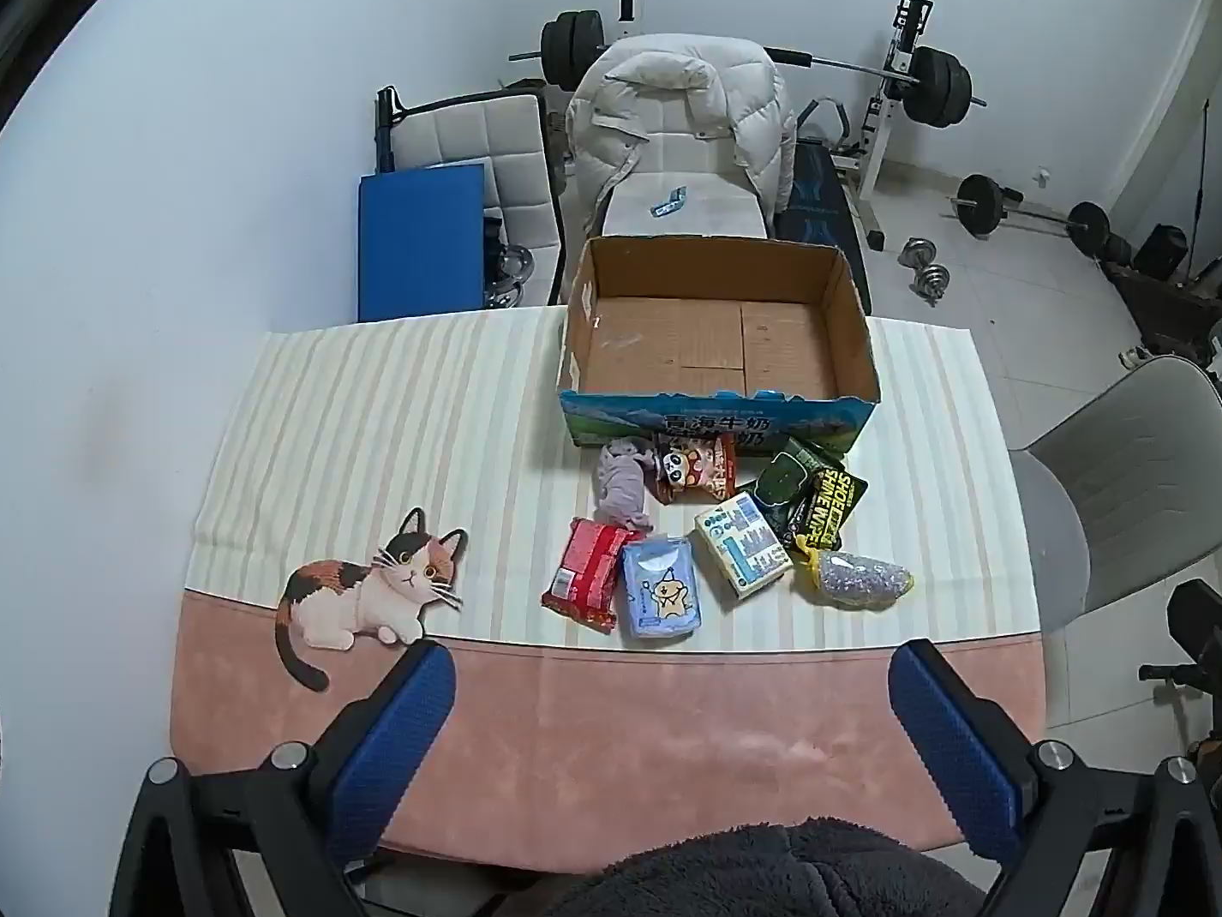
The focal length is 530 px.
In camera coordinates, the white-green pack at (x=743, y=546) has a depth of 53 cm.
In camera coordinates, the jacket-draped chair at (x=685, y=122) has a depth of 119 cm.
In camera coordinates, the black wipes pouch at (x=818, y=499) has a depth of 57 cm.
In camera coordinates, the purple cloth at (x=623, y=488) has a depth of 56 cm.
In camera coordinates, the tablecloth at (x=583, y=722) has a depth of 49 cm.
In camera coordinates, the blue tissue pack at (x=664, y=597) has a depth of 52 cm.
